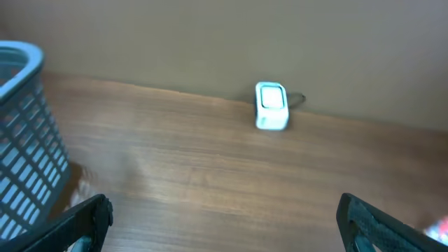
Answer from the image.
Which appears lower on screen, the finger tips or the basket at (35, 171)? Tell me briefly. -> The finger tips are lower in the image.
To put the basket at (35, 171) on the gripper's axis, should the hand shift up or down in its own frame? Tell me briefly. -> Shift down.
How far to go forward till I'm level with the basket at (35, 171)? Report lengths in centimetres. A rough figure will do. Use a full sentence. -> The forward offset of the basket at (35, 171) from the gripper's fingertips along the approach axis is 24cm.
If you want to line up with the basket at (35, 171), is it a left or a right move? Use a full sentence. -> To line up with the basket at (35, 171), the gripper must shift left.
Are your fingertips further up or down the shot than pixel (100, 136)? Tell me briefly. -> The fingertips are further down in the shot.
